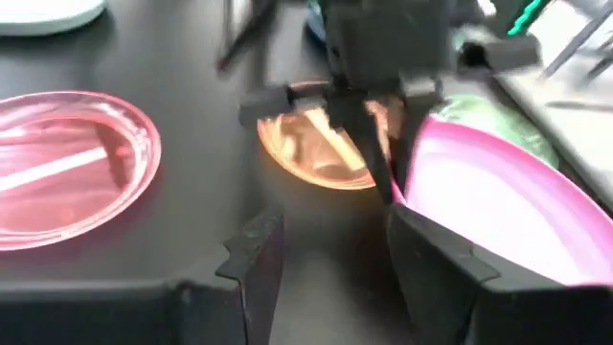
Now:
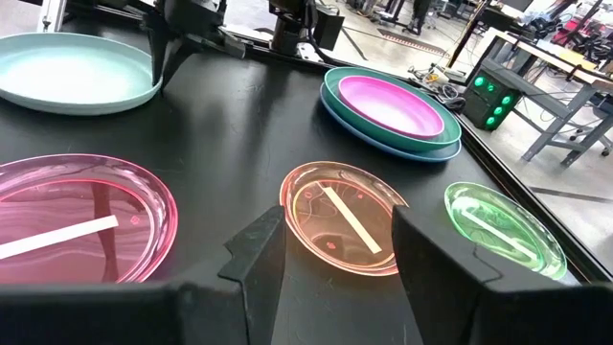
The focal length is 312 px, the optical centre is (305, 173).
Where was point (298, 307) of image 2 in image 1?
hidden
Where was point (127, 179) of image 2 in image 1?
[104, 112]
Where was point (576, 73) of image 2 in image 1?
out of view
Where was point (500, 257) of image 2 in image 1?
on the gripper
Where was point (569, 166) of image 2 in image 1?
[597, 76]
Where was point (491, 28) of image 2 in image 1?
out of view
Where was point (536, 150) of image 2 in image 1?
[563, 60]
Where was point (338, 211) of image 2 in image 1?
[321, 131]
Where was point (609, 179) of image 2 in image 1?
out of view
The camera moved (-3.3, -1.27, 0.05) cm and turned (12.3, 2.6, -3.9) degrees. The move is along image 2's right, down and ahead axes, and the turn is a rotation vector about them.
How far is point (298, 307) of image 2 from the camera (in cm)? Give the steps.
Match in image 1: hidden, so can't triangulate
Depth: about 24.2 cm
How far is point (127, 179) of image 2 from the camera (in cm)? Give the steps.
Match in image 1: (104, 112)
Lens distortion: small
With the camera's turn undone = (104, 112) rotated by (-12.3, -2.6, 3.9) degrees = (91, 165)
Shift in x = 91 - 127 = -36 px
Pixels from centre = 91 - 305 = -214 px
Depth = (focal length * move right - pixels from centre * move ahead) / shift = (312 * (-3.3) - (-214) * 0.05) / (-36) = (-1029.6 - (-10.7)) / (-36) = -1018.9 / (-36) = 28.3 cm
